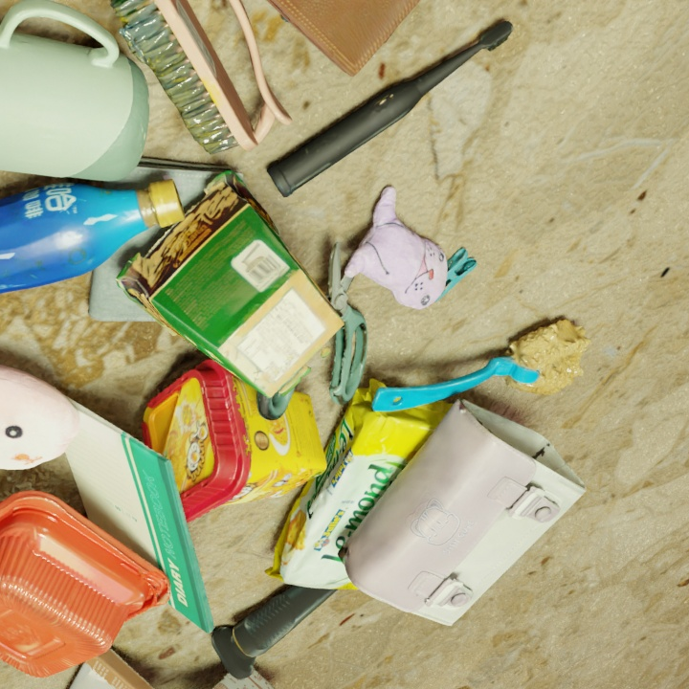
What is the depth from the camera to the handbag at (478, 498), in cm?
81.7
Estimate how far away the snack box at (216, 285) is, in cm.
63.0
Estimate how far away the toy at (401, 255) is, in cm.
73.8
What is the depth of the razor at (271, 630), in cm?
96.5
